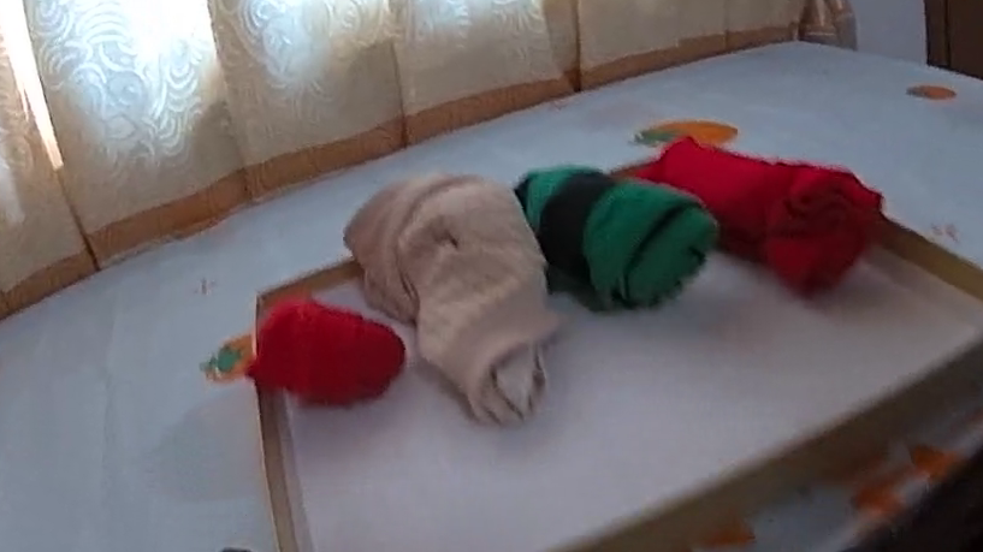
- When the small red roll near 330,352 and the larger red roll near 775,208 are slid together sideways, which edge of the larger red roll near 775,208 makes contact, right or left?
- left
- With zero at the image's left edge, would a horizontal ruler reading at the small red roll near 330,352 exceed one at the larger red roll near 775,208?
- no
